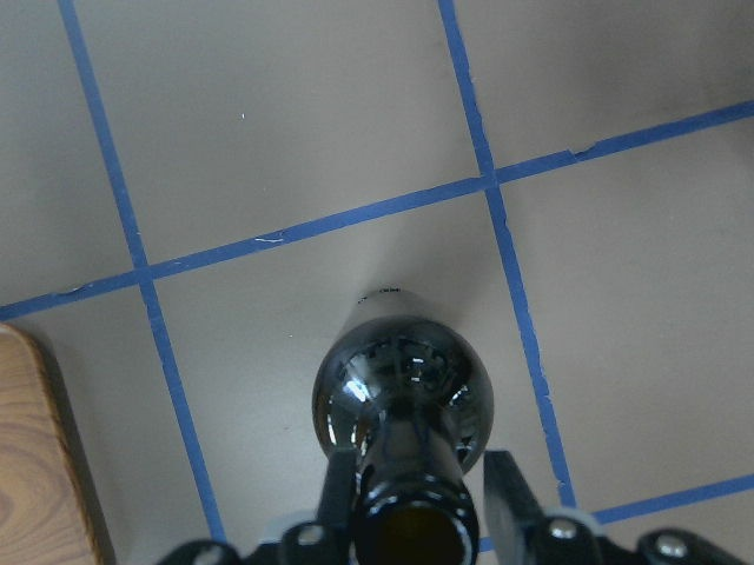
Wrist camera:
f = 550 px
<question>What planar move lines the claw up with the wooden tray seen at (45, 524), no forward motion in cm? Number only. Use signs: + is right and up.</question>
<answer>(-25, -14)</answer>
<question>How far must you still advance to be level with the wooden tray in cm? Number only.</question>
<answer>21</answer>
